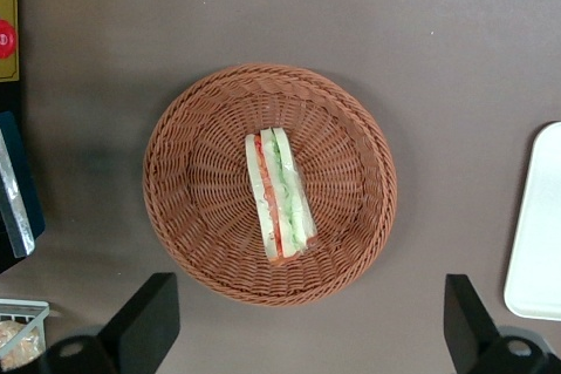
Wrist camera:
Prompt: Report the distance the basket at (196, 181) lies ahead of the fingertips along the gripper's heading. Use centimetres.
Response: Looks like 40.0cm.

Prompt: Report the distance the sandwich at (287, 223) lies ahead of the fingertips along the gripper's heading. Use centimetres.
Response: Looks like 29.7cm.

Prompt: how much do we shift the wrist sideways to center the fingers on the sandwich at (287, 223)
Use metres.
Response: Looks like 0.050m left.

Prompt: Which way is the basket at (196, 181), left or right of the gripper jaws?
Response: Should be left.

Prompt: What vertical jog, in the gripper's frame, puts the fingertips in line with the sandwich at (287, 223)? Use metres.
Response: Go 0.089m down.

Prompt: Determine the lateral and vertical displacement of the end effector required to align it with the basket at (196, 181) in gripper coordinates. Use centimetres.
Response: Move 17.7cm left and 7.2cm down.

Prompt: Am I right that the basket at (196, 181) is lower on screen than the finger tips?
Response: No.

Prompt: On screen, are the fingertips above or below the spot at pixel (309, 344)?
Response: The fingertips appear above the spot at pixel (309, 344) in the picture.

